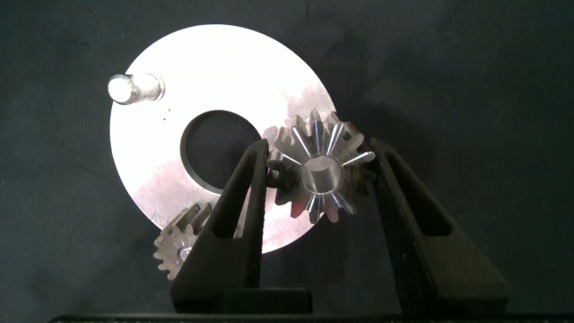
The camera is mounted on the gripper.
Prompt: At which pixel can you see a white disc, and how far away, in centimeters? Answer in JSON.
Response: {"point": [170, 170], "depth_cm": 17}

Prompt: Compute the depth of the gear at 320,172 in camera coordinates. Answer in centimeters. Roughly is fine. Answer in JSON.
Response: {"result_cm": 10}

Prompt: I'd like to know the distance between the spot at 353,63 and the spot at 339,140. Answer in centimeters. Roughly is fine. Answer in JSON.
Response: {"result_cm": 7}

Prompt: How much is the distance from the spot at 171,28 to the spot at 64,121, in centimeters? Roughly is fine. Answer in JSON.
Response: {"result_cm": 9}

